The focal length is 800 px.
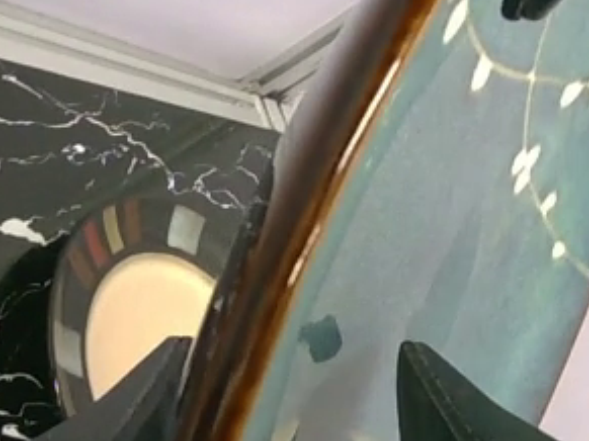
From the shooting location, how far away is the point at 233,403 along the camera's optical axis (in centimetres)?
9.0

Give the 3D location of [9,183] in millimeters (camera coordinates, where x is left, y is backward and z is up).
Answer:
(154, -431, 20)

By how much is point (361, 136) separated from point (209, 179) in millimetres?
513

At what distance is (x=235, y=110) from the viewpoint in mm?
696

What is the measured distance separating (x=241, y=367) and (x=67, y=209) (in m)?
0.390

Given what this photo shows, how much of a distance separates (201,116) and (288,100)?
0.192 meters

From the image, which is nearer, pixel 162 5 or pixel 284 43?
pixel 162 5

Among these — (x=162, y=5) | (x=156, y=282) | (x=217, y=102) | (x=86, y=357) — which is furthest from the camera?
(x=217, y=102)

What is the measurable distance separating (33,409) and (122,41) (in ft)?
1.081

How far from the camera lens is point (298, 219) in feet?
0.289

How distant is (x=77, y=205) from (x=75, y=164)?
0.094 feet

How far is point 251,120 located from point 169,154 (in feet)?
0.518

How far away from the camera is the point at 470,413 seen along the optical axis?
103 mm

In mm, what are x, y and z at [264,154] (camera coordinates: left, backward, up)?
(26, -682, 56)

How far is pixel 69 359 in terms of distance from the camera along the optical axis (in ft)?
1.242

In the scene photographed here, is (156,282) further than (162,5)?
No

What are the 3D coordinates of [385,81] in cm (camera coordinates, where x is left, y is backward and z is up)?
(-1.0, -8.7, 1.5)

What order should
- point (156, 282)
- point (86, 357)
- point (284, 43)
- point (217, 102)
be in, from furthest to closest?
point (284, 43)
point (217, 102)
point (156, 282)
point (86, 357)

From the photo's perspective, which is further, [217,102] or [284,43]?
[284,43]

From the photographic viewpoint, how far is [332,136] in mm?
89

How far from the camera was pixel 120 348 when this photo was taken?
0.423m

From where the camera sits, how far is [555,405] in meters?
0.660

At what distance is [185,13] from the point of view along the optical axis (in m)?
0.655
